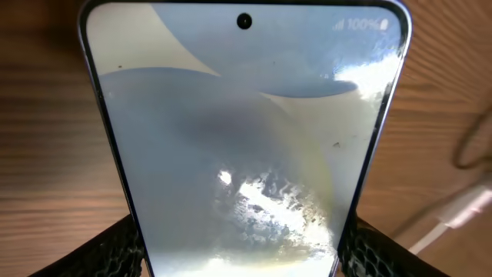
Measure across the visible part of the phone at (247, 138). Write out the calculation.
Physical size ≈ 7.5 cm
Edge pixels: (108, 138), (377, 138)
Size in pixels = 377 - 108 = 269 px
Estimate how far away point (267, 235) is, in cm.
8.7
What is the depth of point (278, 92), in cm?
6.3
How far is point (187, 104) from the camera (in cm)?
6.5
